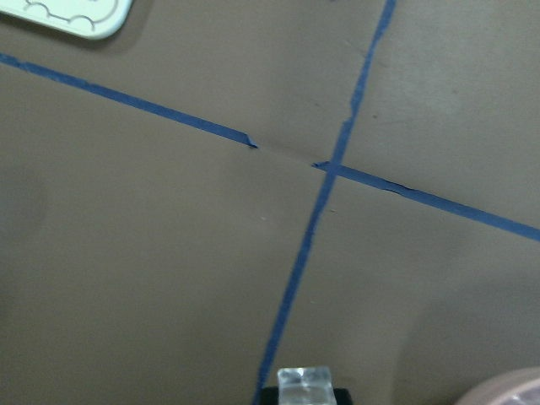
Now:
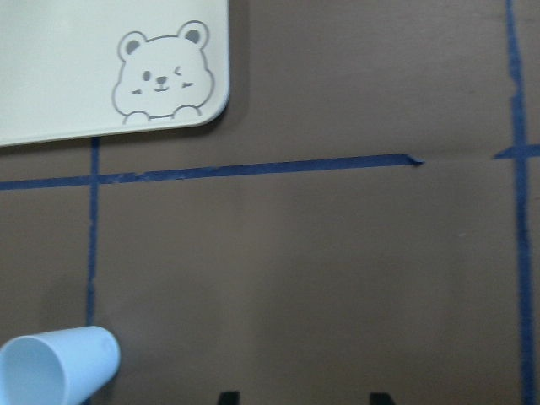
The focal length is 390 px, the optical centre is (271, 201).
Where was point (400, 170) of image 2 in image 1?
[237, 146]
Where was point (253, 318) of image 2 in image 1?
[67, 224]
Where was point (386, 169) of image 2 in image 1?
[227, 141]
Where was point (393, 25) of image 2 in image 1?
[283, 23]
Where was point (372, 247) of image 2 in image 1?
[189, 201]
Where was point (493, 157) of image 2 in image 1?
[311, 164]
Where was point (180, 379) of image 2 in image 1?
out of view
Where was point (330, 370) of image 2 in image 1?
[113, 290]
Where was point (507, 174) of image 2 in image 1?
[315, 181]
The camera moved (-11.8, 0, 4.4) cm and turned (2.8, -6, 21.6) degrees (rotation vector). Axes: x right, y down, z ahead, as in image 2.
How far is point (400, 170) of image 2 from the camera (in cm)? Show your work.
Match in image 1: (237, 146)
Lens distortion: small
Corrected for the turn = (237, 146) rotated by (-2.8, 6, -21.6) degrees = (263, 174)
Shift in x = 263 - 400 = -137 px
Pixels from centre = 263 - 271 = -8 px
Depth = (focal length · move right - pixels from centre · move ahead) / shift = (390 · (-11.8) - (-8) · 4.4) / (-137) = (-4602 - (-35.2)) / (-137) = -4566.8 / (-137) = 33.3 cm
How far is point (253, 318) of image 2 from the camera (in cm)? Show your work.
Match in image 1: (67, 224)
Lens distortion: small
Corrected for the turn = (67, 224) rotated by (-2.8, 6, -21.6) degrees = (139, 305)
Shift in x = 139 - 253 = -114 px
Pixels from centre = 139 - 271 = -132 px
Depth = (focal length · move right - pixels from centre · move ahead) / shift = (390 · (-11.8) - (-132) · 4.4) / (-114) = (-4602 - (-580.8)) / (-114) = -4021.2 / (-114) = 35.3 cm
